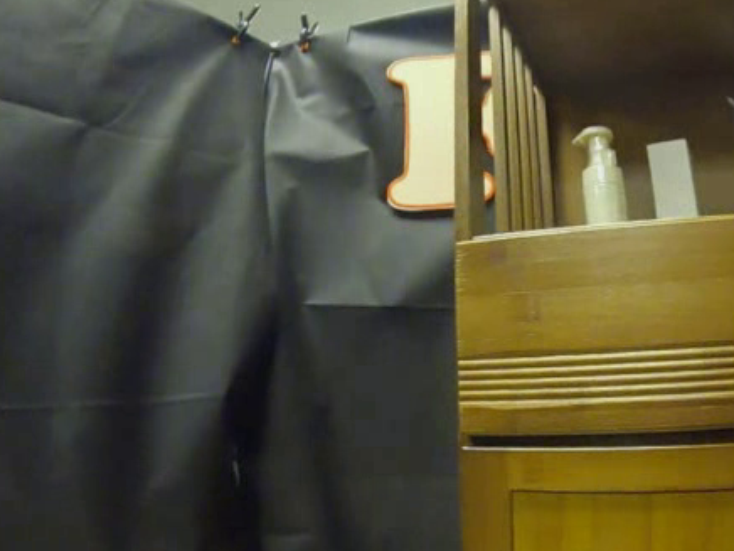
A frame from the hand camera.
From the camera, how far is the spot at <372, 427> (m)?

0.744

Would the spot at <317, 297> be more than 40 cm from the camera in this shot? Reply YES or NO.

YES.

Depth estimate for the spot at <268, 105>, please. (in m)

0.863

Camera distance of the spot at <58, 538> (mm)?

424

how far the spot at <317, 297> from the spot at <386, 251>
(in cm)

13.0

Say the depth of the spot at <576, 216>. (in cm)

64.4

